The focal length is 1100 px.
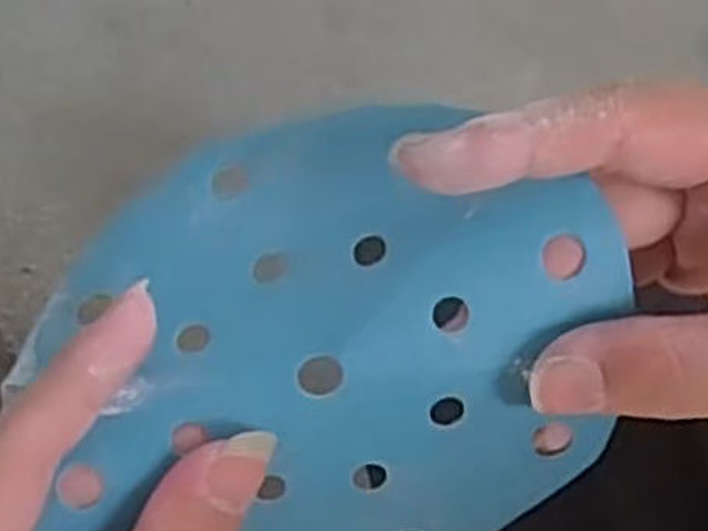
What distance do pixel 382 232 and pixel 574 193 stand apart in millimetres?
44

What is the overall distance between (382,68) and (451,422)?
0.603 meters

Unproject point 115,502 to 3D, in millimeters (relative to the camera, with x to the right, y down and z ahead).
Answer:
(-55, 54, 247)

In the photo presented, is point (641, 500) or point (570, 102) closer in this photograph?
point (570, 102)

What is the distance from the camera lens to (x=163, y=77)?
0.820 metres

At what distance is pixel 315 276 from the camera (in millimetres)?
260

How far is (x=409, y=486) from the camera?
0.878ft

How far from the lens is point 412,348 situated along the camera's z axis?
249 mm

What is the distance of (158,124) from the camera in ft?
2.659

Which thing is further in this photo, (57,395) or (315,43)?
(315,43)

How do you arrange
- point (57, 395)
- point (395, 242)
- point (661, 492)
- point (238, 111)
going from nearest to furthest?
point (57, 395) < point (395, 242) < point (661, 492) < point (238, 111)

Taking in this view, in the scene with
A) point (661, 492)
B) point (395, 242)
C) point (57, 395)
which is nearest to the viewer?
point (57, 395)

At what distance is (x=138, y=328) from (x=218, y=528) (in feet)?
0.159

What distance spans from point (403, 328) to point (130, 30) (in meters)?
0.636

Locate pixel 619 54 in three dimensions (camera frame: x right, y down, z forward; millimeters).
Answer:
(195, -155, 835)

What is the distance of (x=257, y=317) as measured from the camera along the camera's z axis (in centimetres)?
25.8

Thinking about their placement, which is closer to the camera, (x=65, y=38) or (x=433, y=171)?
(x=433, y=171)

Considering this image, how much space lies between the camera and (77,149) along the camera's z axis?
32.12 inches

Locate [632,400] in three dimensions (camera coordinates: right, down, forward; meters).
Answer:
(0.062, 0.030, 0.246)

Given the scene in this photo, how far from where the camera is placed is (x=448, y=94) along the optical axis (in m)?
0.828

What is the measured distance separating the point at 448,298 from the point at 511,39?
24.31 inches

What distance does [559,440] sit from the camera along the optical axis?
0.266 meters

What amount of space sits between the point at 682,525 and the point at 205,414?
23.5 centimetres
